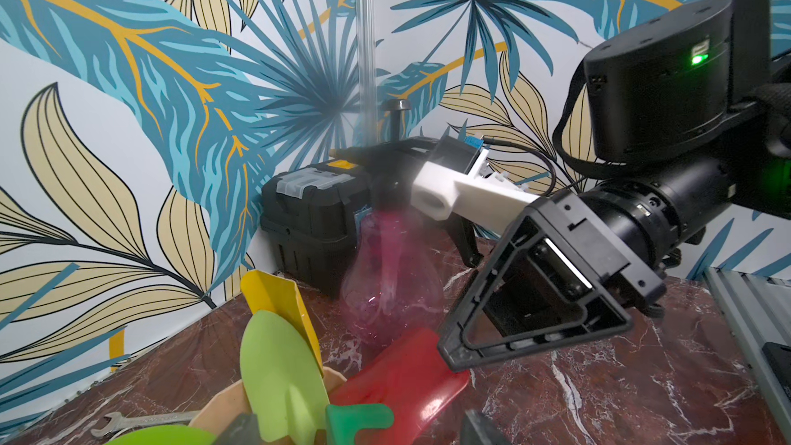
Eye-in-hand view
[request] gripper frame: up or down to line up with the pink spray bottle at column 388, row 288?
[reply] Move down.
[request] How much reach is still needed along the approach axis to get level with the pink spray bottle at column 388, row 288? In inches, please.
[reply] About 11.0 inches, forward only.
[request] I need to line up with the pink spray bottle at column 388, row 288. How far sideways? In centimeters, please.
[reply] Probably 4.2 centimeters right.
